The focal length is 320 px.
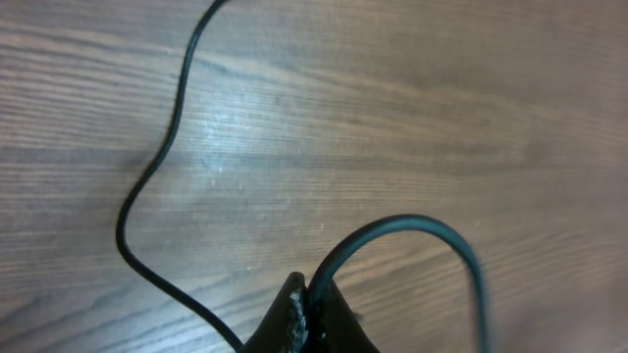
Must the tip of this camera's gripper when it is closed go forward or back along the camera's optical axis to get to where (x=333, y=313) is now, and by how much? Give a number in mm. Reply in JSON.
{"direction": "back", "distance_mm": 28}

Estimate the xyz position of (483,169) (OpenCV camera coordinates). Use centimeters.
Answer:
(18.9, -0.9, 35.6)

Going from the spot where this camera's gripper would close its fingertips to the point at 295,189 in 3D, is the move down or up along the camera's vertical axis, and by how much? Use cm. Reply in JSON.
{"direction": "up", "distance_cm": 2.3}

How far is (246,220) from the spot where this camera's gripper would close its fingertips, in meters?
0.160

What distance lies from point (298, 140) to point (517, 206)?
0.971ft

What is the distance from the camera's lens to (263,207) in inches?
9.91

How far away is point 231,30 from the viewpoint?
23.3 centimetres

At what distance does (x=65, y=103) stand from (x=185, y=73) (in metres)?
0.075

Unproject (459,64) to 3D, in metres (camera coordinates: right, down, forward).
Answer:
(0.151, -0.118, 0.332)

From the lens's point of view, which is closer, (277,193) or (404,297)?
(277,193)

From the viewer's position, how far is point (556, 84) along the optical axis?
40.5 cm

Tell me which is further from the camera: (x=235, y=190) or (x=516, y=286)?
(x=516, y=286)

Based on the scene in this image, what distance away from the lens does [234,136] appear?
23.9 centimetres

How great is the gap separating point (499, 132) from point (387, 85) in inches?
6.50

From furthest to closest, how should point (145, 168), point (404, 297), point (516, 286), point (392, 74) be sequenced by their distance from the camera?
point (516, 286), point (404, 297), point (392, 74), point (145, 168)

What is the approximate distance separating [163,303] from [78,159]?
112 millimetres

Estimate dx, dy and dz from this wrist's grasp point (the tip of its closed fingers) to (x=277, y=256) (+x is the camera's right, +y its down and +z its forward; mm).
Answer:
(-30, 31, 164)

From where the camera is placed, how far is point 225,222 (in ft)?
0.788

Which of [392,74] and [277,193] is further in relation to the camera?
[392,74]

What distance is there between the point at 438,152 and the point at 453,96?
2.43 inches

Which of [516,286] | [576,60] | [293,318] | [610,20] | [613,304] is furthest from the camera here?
[613,304]

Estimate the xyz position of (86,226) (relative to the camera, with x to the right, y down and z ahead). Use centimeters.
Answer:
(-14.7, 3.1, 20.3)

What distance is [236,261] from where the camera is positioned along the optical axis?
0.246 metres

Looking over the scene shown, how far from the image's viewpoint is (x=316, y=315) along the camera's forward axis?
7.6 cm

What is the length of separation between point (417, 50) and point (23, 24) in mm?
298

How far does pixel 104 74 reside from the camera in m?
0.202

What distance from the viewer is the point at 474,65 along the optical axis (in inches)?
13.43
